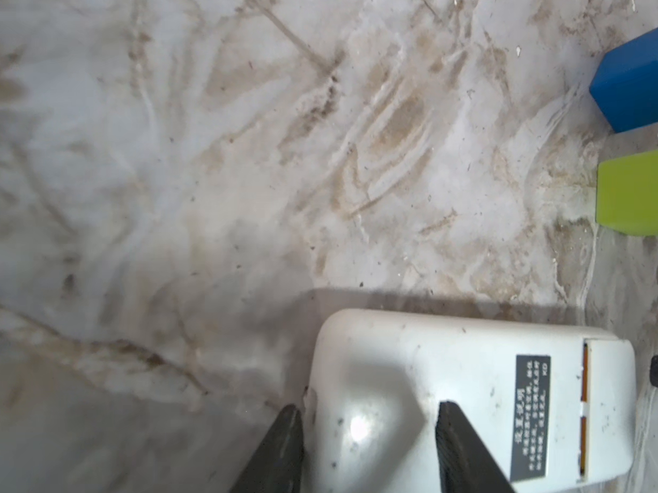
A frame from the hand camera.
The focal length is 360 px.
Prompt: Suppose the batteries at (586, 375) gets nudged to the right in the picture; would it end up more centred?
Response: no

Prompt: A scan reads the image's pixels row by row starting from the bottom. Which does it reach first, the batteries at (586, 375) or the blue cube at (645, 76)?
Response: the batteries

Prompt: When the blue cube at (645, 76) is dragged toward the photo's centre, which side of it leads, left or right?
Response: left

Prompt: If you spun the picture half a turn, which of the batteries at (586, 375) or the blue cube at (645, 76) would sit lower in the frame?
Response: the blue cube

